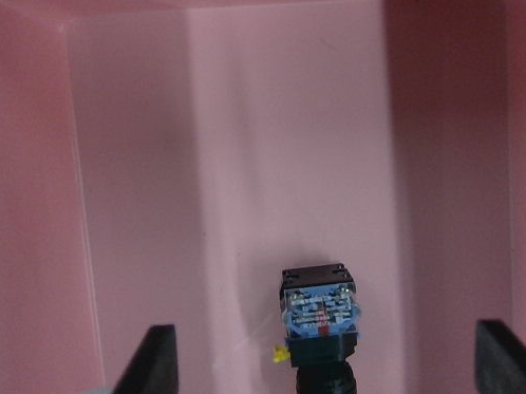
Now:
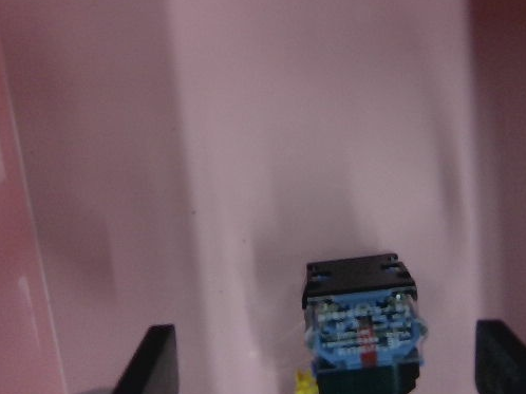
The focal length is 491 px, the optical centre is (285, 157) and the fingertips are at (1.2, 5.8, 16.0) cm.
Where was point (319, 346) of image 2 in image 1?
[291, 322]
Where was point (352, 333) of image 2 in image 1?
[312, 313]
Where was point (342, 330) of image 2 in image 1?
[306, 311]
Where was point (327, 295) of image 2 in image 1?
[297, 288]
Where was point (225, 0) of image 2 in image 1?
[231, 92]
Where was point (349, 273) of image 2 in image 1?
[311, 274]
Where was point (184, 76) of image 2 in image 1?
[202, 141]
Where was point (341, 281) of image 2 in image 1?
[306, 279]
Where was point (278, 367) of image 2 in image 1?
[260, 343]
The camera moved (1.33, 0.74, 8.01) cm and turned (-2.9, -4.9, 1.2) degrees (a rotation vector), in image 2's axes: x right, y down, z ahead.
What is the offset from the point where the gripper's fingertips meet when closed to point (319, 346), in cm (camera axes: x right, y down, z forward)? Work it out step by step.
In image 1: (291, 322)
Lens distortion: small
Without the rotation = (291, 322) rotated by (2.9, 4.9, -1.2) degrees = (336, 295)
Disparity in y = 295 - 346 = -51 px
Pixels from centre = 295 - 157 = 138 px
Depth = (focal length * move down - pixels from centre * move ahead) / disparity = (491 * 0.74 - 138 * 8.01) / (-51) = (363.34 - 1105.38) / (-51) = -742.04 / (-51) = 14.5 cm
Right of the camera = (x - centre x) * depth / focal length = (319 - 285) * 14.5 / 491 = 1.0 cm
Down from the camera = (y - centre y) * depth / focal length = (346 - 157) * 14.5 / 491 = 5.6 cm
From the fingertips = (right, down, depth) - fingertips = (1.0, 5.6, 14.5) - (1.2, 5.8, 16.0) = (-0.2, -0.2, -1.5) cm
Is that point where the fingertips would close? yes
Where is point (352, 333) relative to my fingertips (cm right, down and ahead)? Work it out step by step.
In image 1: (312, 313)
Lens distortion: small
Without the rotation = (312, 313) rotated by (2.9, 4.9, -1.2) degrees = (357, 286)
Disparity in y = 286 - 333 = -47 px
Pixels from centre = 286 - 157 = 129 px
Depth = (focal length * move down - pixels from centre * move ahead) / disparity = (491 * 0.74 - 129 * 8.01) / (-47) = (363.34 - 1033.29) / (-47) = -669.95 / (-47) = 14.3 cm
Right of the camera = (x - centre x) * depth / focal length = (352 - 285) * 14.3 / 491 = 2.0 cm
Down from the camera = (y - centre y) * depth / focal length = (333 - 157) * 14.3 / 491 = 5.1 cm
From the fingertips = (right, down, depth) - fingertips = (2.0, 5.1, 14.3) - (1.2, 5.8, 16.0) = (0.8, -0.7, -1.7) cm
Is that point where the fingertips would close? yes
